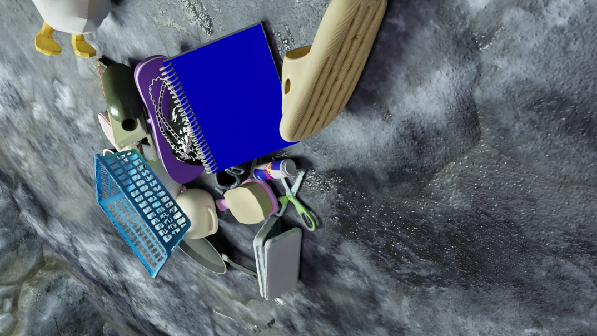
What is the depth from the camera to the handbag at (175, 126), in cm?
91.8
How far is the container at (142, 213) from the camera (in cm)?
118.3
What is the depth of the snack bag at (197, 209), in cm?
129.9
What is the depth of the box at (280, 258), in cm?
111.5
